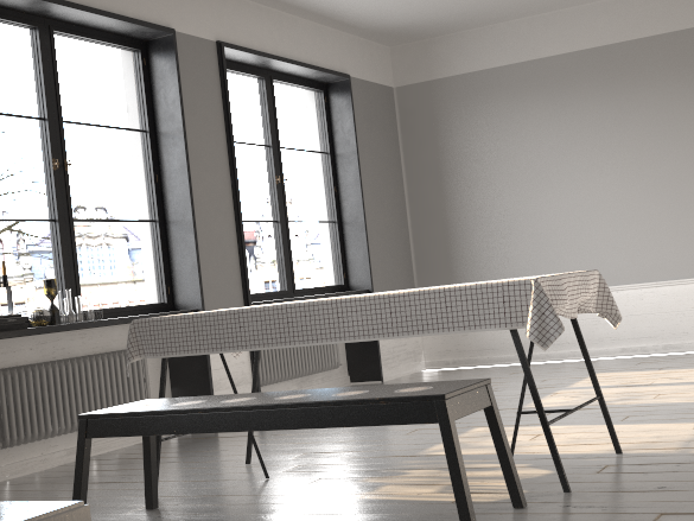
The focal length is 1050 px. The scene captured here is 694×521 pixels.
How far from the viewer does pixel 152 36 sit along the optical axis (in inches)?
273

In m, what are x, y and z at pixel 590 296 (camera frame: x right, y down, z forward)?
(1.01, 0.15, 4.31)

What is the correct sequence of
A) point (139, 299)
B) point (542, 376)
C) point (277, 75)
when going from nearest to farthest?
1. point (542, 376)
2. point (277, 75)
3. point (139, 299)

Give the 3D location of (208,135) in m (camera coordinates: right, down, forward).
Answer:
(-0.93, -0.84, 7.18)

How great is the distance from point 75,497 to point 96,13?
3.31 meters

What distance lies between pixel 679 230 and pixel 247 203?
177ft

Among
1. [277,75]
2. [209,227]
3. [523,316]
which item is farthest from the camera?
[277,75]

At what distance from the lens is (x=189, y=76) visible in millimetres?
7070

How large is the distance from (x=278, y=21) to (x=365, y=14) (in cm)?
80

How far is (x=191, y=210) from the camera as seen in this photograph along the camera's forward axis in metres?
6.88

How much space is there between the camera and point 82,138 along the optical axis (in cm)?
5055

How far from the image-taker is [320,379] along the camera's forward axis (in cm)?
862

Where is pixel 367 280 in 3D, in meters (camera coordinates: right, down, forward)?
(0.17, 0.17, 8.88)

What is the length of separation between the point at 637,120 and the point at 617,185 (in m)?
0.57

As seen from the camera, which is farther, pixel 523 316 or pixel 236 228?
pixel 236 228

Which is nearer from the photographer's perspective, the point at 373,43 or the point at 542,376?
the point at 542,376

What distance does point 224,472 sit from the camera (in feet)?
16.8

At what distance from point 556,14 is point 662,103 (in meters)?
1.22

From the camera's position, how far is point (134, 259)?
52.8 meters

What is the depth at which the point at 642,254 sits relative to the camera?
8615mm

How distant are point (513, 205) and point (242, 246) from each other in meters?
2.88

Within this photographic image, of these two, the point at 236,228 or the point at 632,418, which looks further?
the point at 236,228

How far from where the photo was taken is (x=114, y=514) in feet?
14.4
